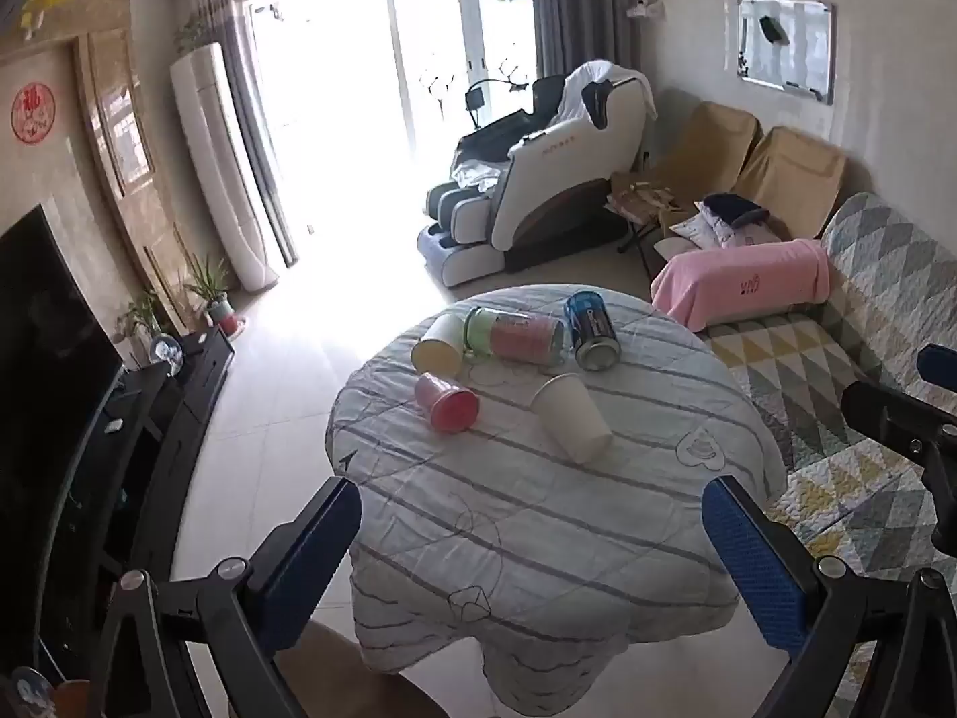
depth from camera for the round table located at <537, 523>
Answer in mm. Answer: 418
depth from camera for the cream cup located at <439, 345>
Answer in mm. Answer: 552
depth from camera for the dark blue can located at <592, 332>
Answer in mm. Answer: 561
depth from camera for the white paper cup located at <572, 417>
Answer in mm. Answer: 459
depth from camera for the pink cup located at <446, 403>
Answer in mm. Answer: 492
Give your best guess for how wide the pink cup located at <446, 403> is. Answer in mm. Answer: 83
